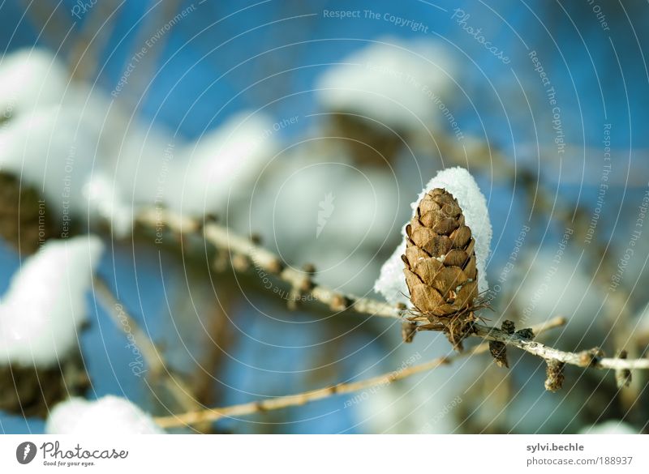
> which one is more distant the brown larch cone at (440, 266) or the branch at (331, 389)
the branch
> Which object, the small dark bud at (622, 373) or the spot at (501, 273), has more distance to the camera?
the spot at (501, 273)
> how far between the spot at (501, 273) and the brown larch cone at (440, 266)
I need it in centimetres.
12.0 cm
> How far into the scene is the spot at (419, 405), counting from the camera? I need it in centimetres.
32.1 cm
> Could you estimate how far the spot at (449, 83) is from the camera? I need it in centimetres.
34.2 cm
